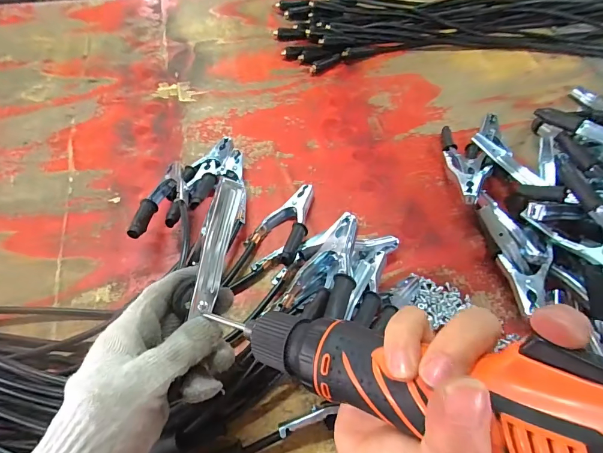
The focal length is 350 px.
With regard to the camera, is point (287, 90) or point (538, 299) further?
point (287, 90)

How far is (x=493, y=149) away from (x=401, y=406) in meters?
0.500

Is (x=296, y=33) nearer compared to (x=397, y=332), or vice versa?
(x=397, y=332)

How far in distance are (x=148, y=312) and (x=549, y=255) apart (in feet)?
1.557

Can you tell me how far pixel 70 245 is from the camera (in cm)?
48.4

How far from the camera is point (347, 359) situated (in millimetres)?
162

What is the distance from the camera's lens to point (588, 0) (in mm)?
904

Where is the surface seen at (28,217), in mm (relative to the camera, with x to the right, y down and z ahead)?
(-409, -13, 506)

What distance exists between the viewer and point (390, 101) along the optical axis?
694 mm

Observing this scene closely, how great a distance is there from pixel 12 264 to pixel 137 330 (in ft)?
1.188

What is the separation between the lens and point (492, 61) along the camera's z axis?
78.0 cm

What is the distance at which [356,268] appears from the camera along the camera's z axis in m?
0.395

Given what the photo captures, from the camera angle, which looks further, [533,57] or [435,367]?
[533,57]

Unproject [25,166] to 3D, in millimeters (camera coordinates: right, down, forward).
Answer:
(-456, -99, 558)

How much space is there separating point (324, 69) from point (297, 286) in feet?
1.684

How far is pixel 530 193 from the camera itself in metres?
0.488

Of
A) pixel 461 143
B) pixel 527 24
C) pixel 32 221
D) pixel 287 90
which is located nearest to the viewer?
pixel 32 221

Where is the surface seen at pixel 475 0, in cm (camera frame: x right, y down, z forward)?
(42.3, -55.1, 88.0)

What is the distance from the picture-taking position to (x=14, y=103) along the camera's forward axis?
2.118 ft

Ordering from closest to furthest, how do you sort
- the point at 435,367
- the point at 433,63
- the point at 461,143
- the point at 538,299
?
the point at 435,367, the point at 538,299, the point at 461,143, the point at 433,63

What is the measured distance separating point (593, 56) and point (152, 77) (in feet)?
3.203

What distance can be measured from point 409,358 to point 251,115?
58.8 cm

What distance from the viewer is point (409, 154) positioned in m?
0.617
